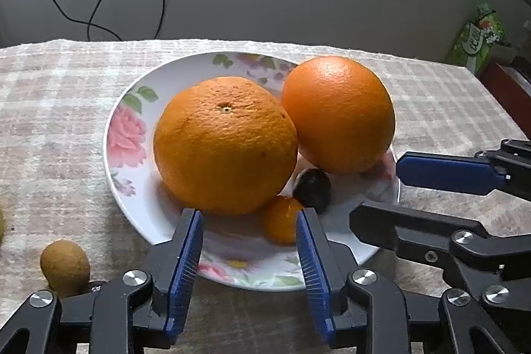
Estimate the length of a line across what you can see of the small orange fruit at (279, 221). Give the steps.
True size ~ 2.4 cm
Edge pixels: (275, 243), (284, 197)
Apparent size = sqrt((284 - 275)**2 + (243 - 197)**2) = 47 px
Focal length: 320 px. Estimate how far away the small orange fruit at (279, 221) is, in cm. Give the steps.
Depth = focal length * true size / apparent size = 320 * 2.4 / 47 = 16.3 cm
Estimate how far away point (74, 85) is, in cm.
23.0
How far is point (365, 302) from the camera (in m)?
0.070
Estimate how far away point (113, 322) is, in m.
0.060
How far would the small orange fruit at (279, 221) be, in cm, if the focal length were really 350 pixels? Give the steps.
Depth = focal length * true size / apparent size = 350 * 2.4 / 47 = 17.9 cm
